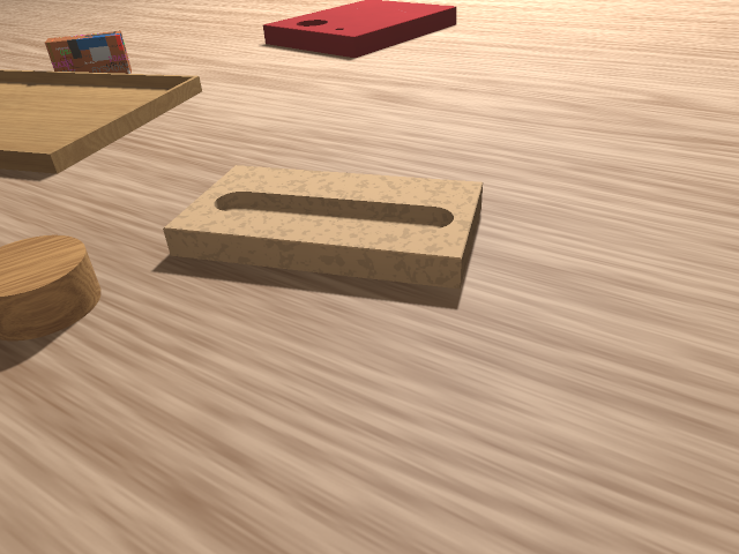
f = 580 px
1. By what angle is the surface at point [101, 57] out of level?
~90°
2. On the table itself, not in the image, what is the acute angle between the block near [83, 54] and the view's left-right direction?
~16°
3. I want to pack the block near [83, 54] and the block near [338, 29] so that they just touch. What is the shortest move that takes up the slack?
~6.0 in
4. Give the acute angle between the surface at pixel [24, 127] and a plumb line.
~90°
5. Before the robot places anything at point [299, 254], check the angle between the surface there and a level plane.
~90°
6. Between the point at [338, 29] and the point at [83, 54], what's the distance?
~9.9 in
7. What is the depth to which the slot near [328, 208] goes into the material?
~0.3 in
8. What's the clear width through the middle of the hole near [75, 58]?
~0.7 in
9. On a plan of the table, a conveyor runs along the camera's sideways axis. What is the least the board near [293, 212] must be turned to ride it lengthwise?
~16°
